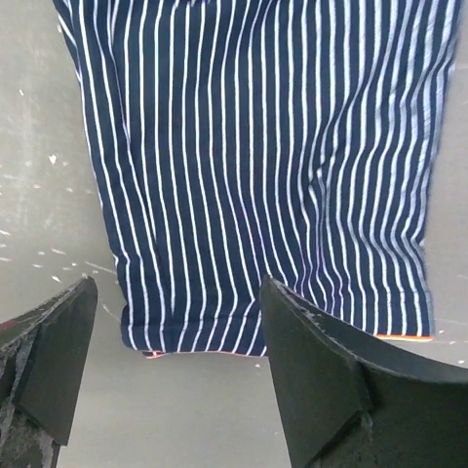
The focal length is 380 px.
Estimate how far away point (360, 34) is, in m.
0.168
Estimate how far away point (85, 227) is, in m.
0.181
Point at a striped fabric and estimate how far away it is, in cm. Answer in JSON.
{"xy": [263, 132], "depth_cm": 17.7}
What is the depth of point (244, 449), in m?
0.221
